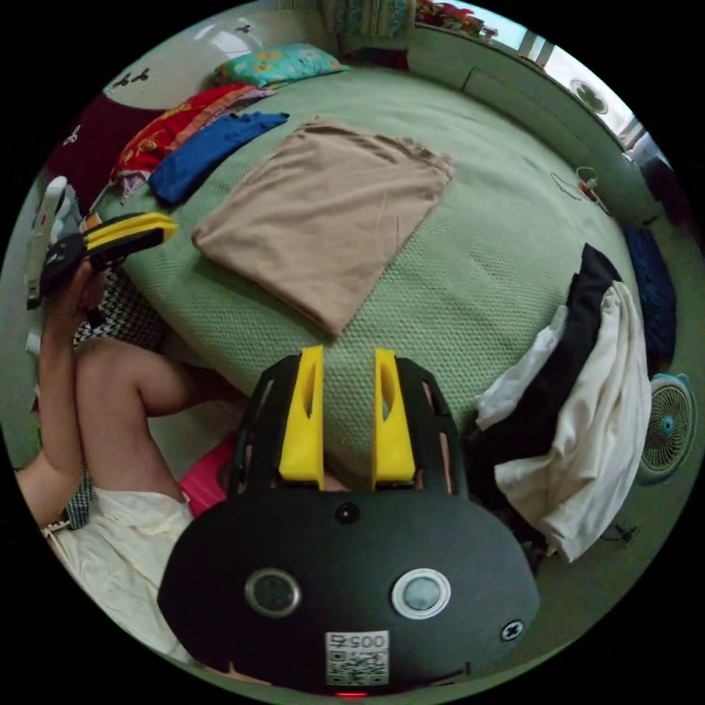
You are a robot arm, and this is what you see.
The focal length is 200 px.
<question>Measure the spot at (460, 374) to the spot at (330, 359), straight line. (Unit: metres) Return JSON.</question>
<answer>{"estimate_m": 0.156}</answer>
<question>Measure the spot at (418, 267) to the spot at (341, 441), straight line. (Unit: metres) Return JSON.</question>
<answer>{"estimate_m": 0.240}</answer>
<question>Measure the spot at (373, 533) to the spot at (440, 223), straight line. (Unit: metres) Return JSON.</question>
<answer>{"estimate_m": 0.346}</answer>
